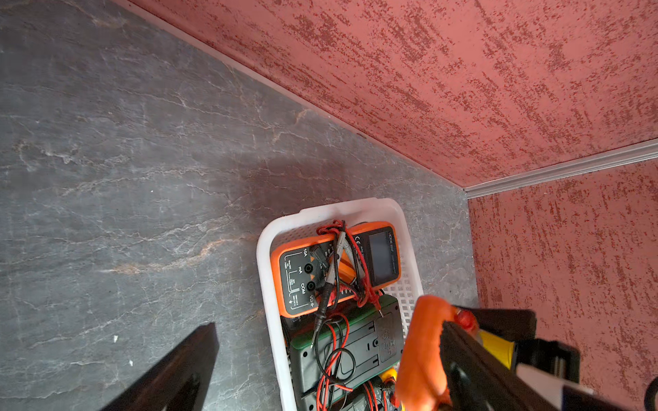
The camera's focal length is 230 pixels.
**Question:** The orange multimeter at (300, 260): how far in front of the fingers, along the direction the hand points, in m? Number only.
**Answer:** 0.14

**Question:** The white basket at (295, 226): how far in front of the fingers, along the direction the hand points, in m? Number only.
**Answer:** 0.17

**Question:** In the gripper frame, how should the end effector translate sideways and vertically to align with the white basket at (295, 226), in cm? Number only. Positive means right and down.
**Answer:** [-4, 6]

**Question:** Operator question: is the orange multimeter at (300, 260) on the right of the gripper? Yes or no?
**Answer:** No

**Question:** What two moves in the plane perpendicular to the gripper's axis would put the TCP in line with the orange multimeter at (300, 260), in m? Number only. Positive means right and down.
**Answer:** [-0.03, 0.08]

